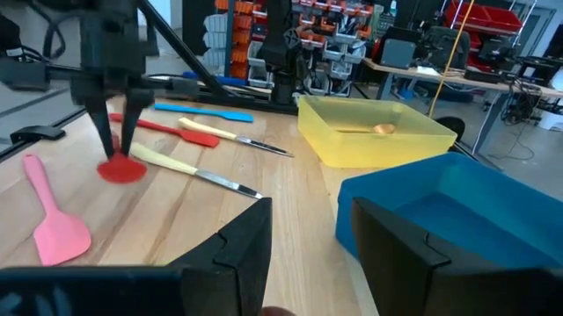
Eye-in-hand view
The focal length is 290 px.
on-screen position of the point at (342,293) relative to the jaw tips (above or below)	Below
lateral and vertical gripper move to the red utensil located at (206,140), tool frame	Left: 141 mm, then down: 83 mm
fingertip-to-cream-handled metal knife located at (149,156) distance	355 mm
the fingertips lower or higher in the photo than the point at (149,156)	Lower
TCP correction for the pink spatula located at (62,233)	Left: 223 mm, then down: 106 mm
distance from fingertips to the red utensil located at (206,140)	401 mm
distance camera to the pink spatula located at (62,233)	270 mm
